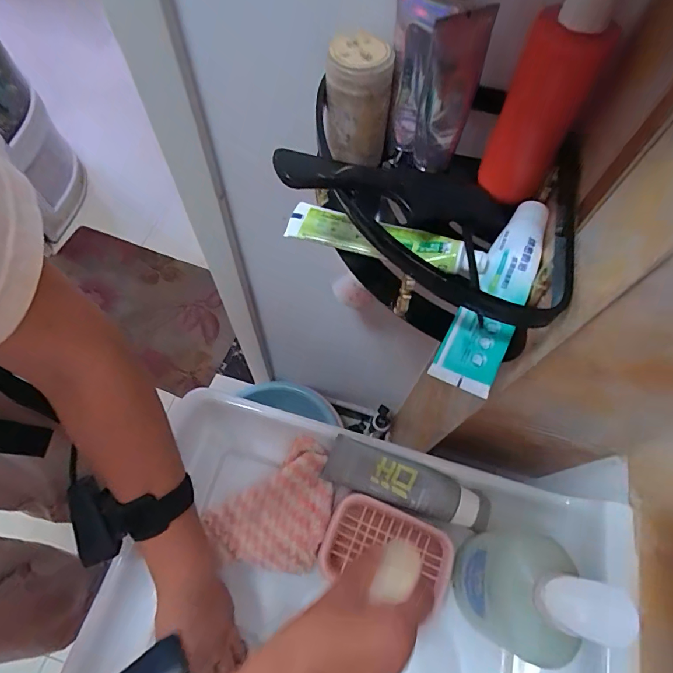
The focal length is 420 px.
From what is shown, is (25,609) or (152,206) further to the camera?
(152,206)

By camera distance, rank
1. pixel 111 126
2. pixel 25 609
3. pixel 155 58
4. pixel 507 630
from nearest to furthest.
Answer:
pixel 507 630 → pixel 155 58 → pixel 25 609 → pixel 111 126

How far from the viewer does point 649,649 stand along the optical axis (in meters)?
0.34

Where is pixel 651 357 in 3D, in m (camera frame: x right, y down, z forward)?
(0.208, 0.014, 0.277)

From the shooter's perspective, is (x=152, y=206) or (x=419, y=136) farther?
(x=152, y=206)

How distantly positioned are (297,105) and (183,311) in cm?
100.0

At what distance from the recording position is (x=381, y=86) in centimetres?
32.9

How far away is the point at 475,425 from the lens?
468 millimetres

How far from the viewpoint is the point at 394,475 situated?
0.43 m

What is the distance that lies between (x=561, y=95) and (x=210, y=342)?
1187mm

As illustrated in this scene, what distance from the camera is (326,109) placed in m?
0.35

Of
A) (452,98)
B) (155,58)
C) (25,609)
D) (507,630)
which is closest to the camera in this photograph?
(507,630)

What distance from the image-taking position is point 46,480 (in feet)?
1.78

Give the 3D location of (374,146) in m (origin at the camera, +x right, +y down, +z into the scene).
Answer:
(0.035, -0.172, 0.379)

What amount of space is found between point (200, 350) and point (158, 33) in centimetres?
103.4

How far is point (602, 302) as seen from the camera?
24.1 centimetres

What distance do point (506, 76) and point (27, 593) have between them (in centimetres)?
82.9

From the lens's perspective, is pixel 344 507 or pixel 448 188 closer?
pixel 448 188

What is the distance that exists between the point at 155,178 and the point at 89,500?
5.145 ft

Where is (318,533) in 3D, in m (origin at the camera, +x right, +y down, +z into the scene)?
(-0.018, 0.200, 0.426)

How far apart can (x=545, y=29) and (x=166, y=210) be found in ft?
5.36

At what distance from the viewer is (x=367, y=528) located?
0.43m

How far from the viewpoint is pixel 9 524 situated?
594mm
